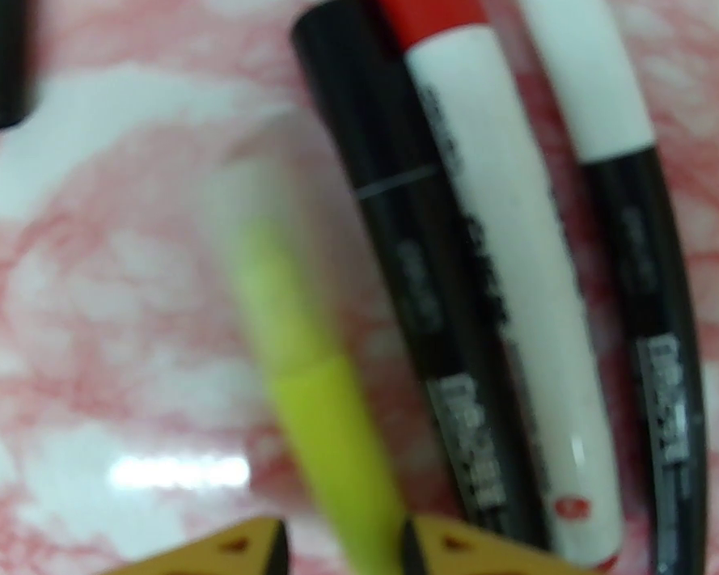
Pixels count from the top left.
(1) How much more distant than the spot at (103, 124) is the spot at (63, 547) (mm)? Number only.
Solution: 22
(2) Range to the spot at (511, 259) (mm)? Number only.
Solution: 81
(3) Check: the spot at (286, 314) nearer than 71 mm to camera?
Solution: No.
